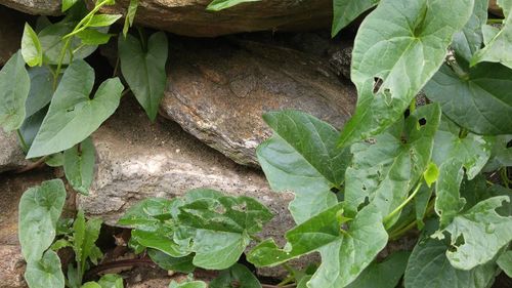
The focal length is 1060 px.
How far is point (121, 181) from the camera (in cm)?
101.7
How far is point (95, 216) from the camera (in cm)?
103.5
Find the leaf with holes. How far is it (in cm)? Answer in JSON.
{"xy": [303, 161], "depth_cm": 85.9}
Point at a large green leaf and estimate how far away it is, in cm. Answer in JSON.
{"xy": [330, 245], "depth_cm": 78.6}
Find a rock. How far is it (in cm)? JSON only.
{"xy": [247, 91], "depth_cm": 101.6}
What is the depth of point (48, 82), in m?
1.038
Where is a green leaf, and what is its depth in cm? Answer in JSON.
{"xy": [391, 162], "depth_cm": 81.1}
